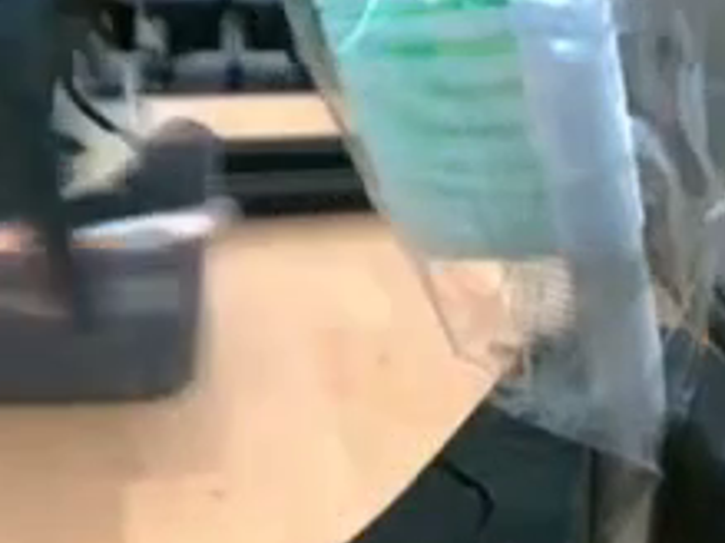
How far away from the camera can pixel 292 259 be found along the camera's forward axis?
0.613 m

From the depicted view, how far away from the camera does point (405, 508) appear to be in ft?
0.224

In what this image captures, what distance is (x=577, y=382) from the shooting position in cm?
8.5

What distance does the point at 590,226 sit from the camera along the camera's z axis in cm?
8.8

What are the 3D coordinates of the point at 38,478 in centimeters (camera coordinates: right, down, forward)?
(-12.9, 8.3, 45.9)

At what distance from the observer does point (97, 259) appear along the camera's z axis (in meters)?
0.467

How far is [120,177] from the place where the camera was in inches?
22.02

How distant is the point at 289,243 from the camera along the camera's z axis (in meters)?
0.631

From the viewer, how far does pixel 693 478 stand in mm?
78

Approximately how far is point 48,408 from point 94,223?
106 millimetres

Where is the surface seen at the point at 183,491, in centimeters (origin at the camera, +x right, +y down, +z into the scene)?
(-7.0, 8.9, 45.5)

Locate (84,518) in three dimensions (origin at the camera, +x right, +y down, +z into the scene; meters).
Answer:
(-0.106, 0.095, 0.442)

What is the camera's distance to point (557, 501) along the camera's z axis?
68 millimetres
